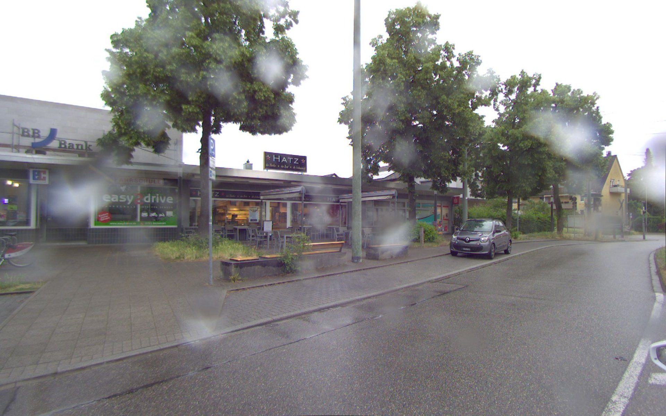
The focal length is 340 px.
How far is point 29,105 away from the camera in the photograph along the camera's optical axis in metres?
15.0

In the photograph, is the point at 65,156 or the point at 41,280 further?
the point at 65,156

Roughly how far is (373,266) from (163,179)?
43.4ft

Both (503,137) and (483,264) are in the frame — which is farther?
(503,137)

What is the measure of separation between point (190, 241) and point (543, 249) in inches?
623

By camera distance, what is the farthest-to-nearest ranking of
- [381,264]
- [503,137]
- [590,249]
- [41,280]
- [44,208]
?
1. [503,137]
2. [44,208]
3. [381,264]
4. [590,249]
5. [41,280]

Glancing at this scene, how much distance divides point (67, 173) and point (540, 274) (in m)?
19.6

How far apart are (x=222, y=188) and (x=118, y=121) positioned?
880 cm

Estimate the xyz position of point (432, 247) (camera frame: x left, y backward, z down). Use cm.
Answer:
(-444, -1563, 163)

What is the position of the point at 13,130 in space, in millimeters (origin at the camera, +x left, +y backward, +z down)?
(13842, -14668, -3318)

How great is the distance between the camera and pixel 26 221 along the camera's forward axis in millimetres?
15266

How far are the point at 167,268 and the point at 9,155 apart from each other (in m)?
10.4

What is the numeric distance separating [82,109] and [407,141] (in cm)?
1631

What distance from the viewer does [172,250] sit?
12099 millimetres

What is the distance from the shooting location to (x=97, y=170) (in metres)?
16.4

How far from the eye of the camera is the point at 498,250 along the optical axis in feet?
50.5

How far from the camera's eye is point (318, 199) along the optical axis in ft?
76.1

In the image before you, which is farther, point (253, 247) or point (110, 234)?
point (110, 234)

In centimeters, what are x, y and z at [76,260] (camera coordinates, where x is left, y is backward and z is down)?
(809, -1065, 151)

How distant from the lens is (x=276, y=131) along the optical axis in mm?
13490

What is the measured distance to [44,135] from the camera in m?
14.4

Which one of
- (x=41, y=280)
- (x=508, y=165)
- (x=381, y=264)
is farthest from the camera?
(x=508, y=165)

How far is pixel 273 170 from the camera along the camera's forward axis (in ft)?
64.8
